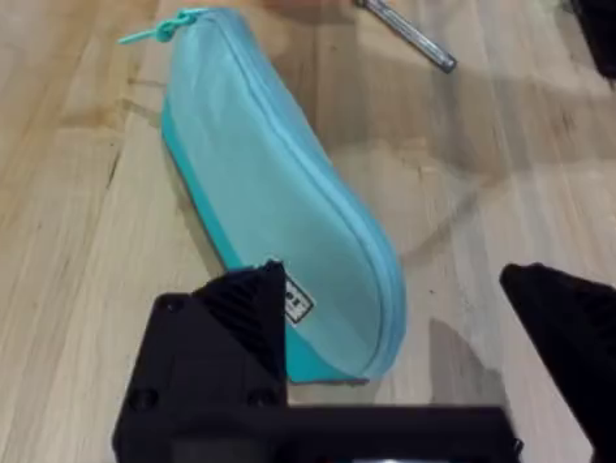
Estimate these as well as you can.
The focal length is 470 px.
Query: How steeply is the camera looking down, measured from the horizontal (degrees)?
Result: 59°
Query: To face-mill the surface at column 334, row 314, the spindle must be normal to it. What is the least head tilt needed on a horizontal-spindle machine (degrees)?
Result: 32°
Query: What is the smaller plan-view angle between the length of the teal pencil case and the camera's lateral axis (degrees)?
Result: 61°
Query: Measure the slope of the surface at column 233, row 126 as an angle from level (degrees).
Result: 60°
